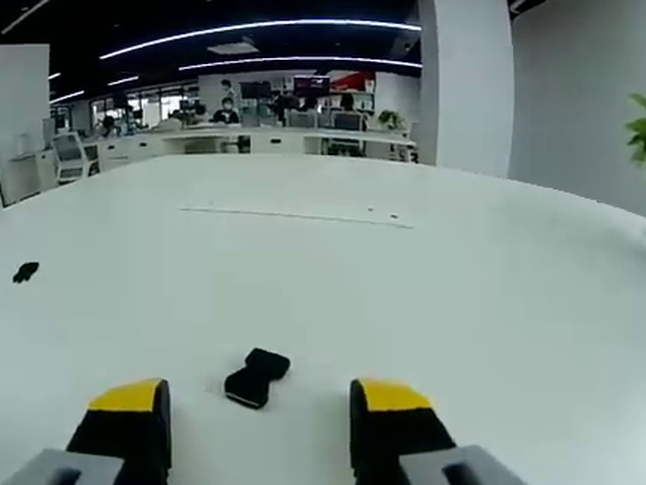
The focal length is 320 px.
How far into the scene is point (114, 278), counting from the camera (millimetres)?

207 millimetres

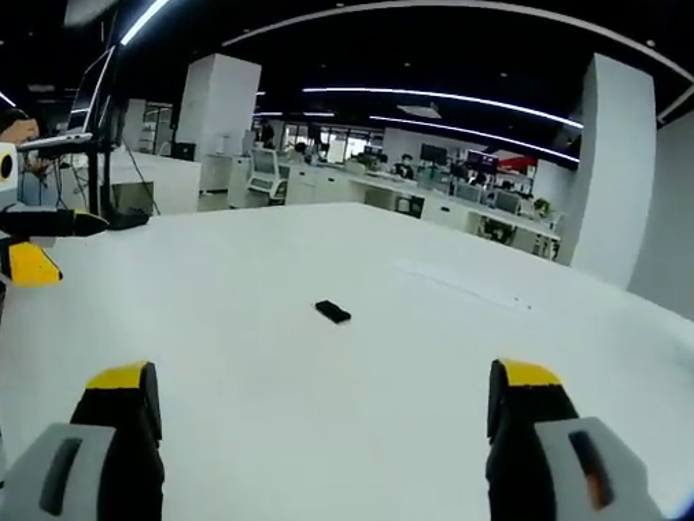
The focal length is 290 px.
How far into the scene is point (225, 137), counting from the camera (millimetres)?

4022 millimetres

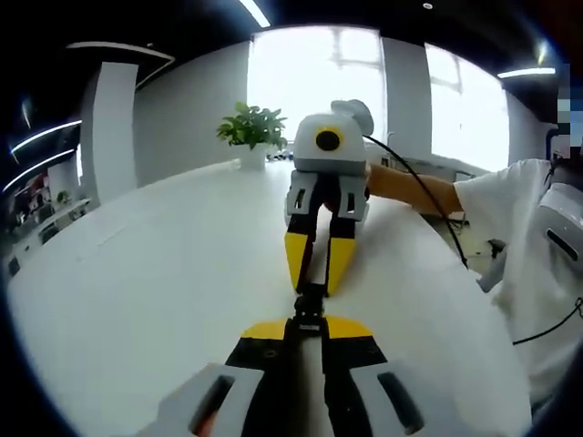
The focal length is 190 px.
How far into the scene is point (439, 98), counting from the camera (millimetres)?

1552 millimetres

